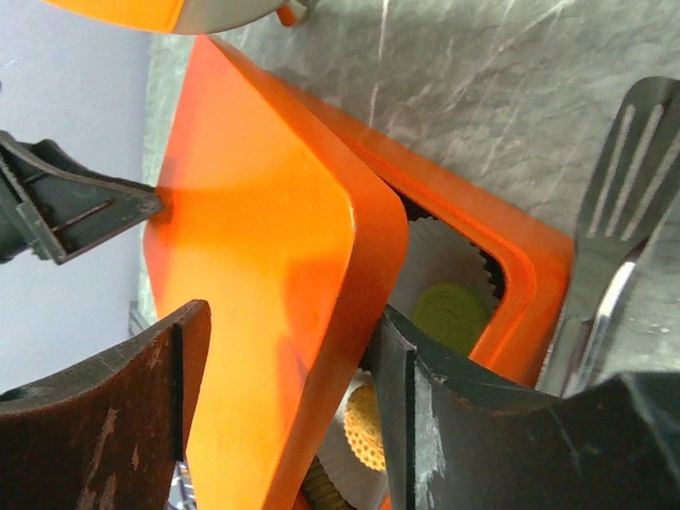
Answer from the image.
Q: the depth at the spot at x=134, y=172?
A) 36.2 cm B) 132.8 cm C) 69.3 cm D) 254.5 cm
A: C
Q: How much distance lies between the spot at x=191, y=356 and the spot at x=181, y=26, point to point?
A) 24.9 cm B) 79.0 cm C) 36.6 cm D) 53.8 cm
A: A
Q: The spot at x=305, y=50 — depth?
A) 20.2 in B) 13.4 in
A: B
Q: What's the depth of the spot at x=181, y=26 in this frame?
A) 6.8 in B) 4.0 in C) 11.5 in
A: C
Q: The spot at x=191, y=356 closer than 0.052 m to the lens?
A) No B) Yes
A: A
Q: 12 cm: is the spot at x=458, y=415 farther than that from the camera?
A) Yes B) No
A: B
